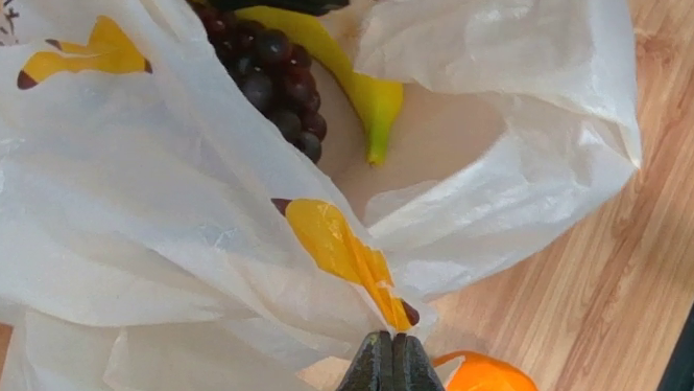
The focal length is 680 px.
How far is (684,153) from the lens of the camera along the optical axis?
0.483m

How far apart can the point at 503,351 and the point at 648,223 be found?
145 mm

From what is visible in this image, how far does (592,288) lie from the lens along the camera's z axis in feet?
1.447

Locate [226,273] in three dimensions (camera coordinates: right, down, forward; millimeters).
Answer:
(-28, 19, 163)

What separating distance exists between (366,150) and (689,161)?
244mm

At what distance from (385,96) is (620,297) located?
209mm

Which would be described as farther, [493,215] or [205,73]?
[493,215]

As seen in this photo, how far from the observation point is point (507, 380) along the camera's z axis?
350 millimetres

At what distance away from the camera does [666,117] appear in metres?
0.486

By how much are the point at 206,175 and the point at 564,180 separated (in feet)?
0.353

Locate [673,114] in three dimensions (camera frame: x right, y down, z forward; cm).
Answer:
(24.0, -5.9, 48.8)

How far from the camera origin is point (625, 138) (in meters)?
0.209

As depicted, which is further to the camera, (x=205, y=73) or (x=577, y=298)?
(x=577, y=298)

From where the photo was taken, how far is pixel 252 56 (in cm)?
37.5

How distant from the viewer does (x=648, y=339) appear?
44.1cm

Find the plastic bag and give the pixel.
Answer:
[112,200]

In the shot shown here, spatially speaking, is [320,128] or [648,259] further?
[648,259]

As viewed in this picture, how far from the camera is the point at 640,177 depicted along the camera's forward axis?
46.9cm
